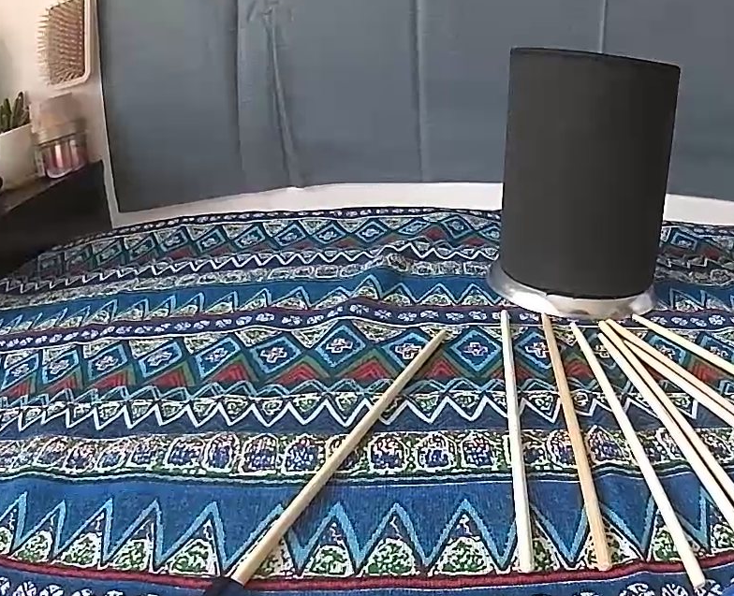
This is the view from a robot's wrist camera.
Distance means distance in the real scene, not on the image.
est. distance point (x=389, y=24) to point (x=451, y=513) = 21.6 inches
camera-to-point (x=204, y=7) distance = 23.5 inches
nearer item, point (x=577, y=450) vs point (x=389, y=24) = point (x=577, y=450)
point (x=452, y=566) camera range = 6.9 inches
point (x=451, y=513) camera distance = 7.8 inches
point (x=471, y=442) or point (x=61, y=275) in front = point (x=471, y=442)
